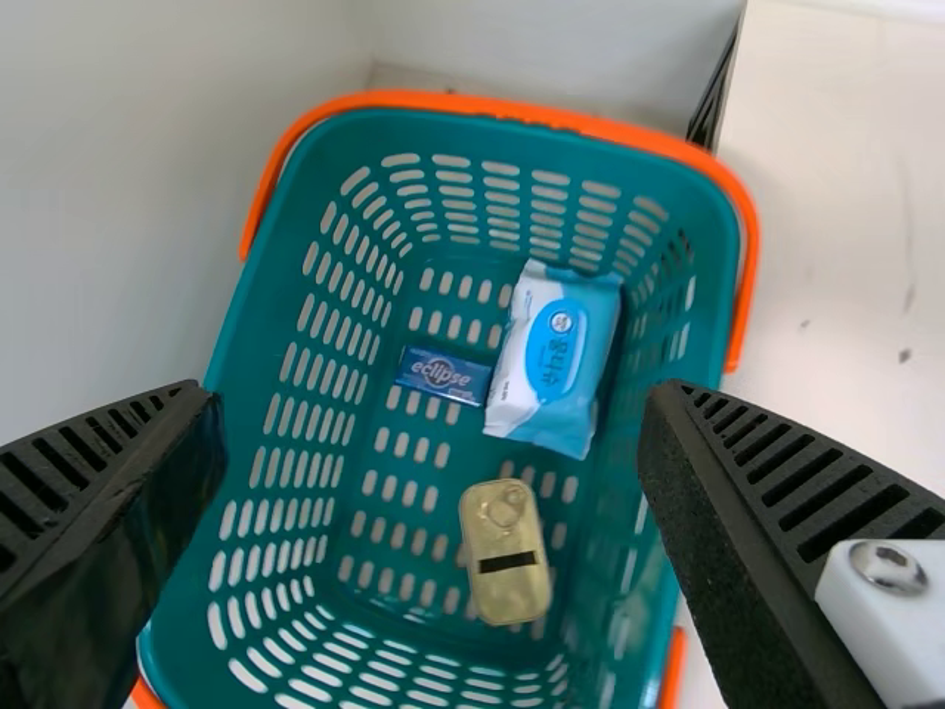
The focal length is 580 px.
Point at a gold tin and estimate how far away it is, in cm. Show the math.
Location: (502, 593)
Endpoints: (493, 480), (517, 626)
Apparent size = √((517 − 493)² + (626 − 480)²) = 148 px
True size ≈ 10.2 cm
Distance from the camera = focal length × true size ÷ apparent size = 580 × 10.2 ÷ 148 = 40.0 cm
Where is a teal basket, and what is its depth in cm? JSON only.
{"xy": [517, 112], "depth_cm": 33.7}
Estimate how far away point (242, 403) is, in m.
0.324
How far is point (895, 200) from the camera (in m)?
0.351
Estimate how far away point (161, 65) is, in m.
0.327
